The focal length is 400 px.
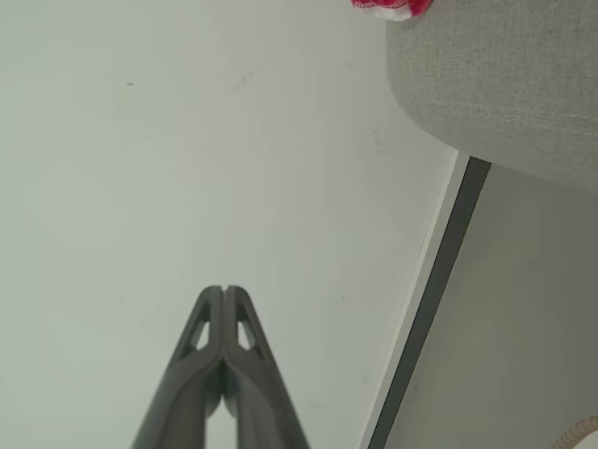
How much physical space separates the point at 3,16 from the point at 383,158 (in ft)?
1.953

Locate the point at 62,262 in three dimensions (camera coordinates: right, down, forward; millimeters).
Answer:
(-410, 63, 623)

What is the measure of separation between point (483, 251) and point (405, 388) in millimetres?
345

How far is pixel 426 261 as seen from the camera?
30.38 inches

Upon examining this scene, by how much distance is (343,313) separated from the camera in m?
0.776

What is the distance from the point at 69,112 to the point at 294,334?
0.551 meters

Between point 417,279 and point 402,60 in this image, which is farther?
point 417,279

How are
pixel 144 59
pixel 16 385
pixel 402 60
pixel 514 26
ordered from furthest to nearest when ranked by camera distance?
pixel 16 385
pixel 144 59
pixel 402 60
pixel 514 26

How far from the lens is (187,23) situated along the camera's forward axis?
1.838ft

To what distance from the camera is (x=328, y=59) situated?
2.033 ft

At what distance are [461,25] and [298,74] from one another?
37.4cm

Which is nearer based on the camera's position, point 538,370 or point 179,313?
point 538,370

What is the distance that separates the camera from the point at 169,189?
62.6cm

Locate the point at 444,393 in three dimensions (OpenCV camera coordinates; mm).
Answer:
(278, 327, 779)

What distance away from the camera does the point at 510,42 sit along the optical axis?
0.235 meters

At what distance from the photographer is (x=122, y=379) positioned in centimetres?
72.3

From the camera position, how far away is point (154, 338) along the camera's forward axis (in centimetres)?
70.7

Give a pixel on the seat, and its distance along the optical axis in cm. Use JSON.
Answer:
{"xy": [570, 56], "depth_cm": 20.3}
